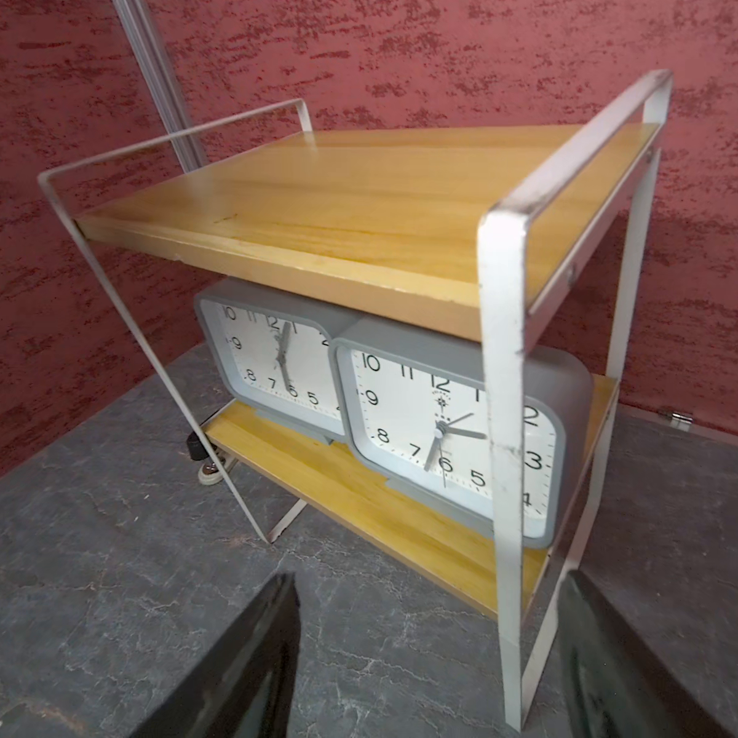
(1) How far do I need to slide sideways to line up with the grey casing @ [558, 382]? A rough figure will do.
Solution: Right: 6 cm.
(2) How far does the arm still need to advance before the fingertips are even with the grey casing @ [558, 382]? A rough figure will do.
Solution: Around 11 cm.
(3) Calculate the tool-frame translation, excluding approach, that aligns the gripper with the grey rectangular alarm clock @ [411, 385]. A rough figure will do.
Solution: Left: 1 cm, down: 3 cm.
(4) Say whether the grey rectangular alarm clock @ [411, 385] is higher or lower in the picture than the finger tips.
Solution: Higher.
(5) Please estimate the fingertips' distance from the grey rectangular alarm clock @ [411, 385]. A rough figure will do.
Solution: Around 15 cm.
